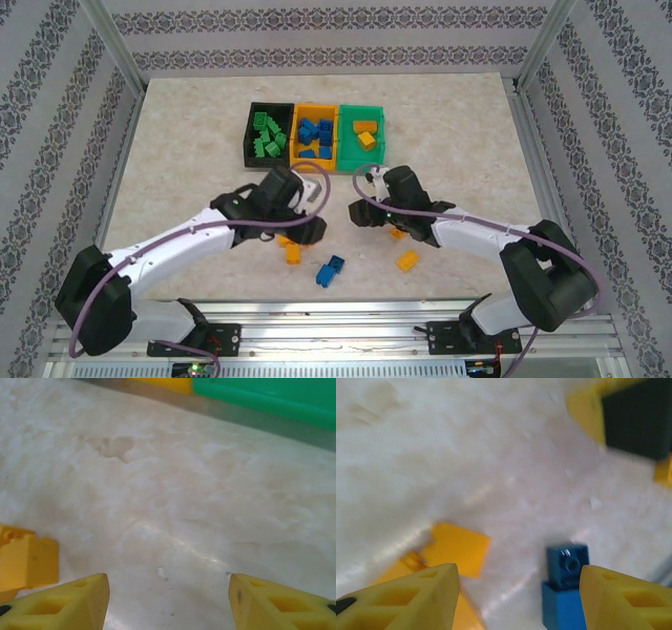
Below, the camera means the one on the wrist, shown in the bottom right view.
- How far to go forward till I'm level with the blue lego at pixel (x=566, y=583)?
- 2.7 in forward.
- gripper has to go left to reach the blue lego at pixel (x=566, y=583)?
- No
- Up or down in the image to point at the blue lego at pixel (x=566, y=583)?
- Down, as the camera sees it.
